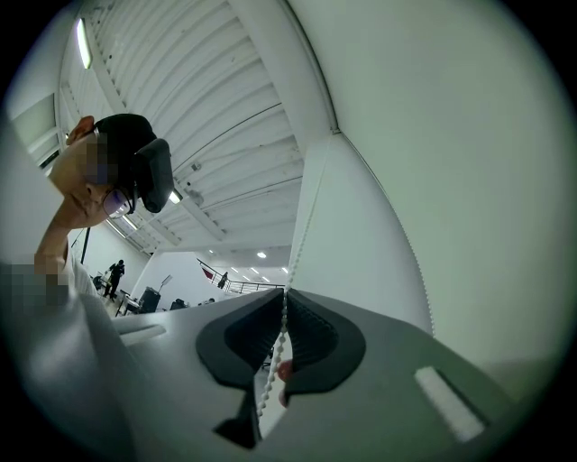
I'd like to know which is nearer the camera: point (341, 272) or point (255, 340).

point (255, 340)

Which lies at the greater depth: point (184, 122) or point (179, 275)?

point (179, 275)

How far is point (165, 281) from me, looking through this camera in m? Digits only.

3.13

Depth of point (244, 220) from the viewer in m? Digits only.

1.97

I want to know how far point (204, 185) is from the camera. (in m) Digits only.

1.56

